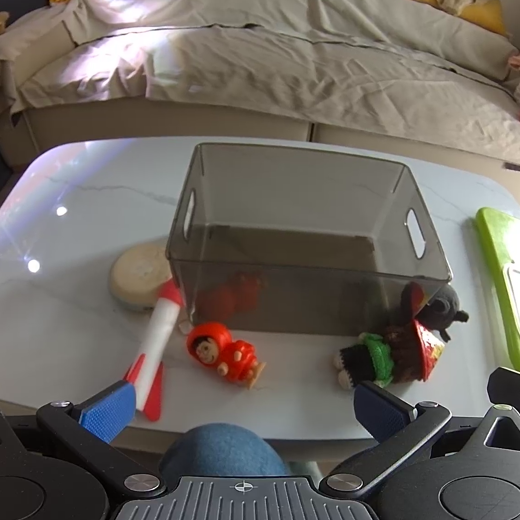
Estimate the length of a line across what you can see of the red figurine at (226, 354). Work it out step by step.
Real size ≈ 9.0 cm
Edge pixels: (192, 329), (258, 377)
Size in pixels = √((258 − 192)² + (377 − 329)²) = 82 px
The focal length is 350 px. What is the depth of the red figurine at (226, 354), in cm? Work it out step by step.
Distance = focal length × real size ÷ size in pixels = 350 × 9.0 ÷ 82 = 38.4 cm
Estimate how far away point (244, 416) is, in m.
0.376
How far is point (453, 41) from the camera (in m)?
1.022
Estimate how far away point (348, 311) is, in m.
0.378
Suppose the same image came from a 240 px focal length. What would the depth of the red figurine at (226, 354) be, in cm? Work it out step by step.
Distance = focal length × real size ÷ size in pixels = 240 × 9.0 ÷ 82 = 26.3 cm
